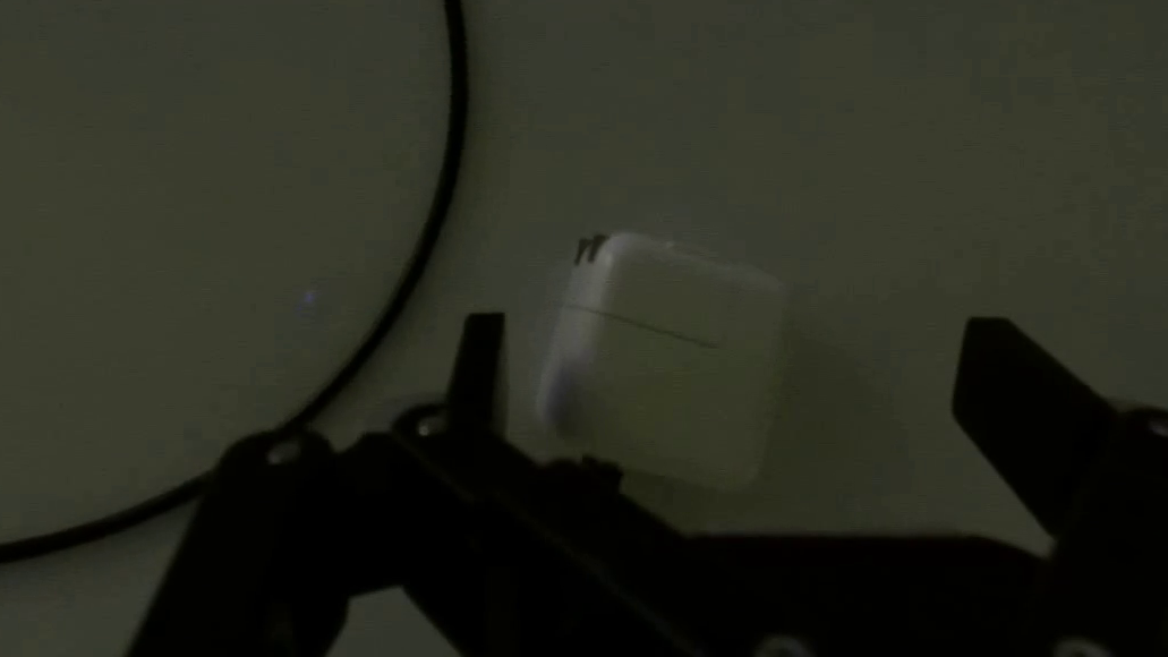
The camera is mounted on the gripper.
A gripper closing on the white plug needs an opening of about 2 inches.
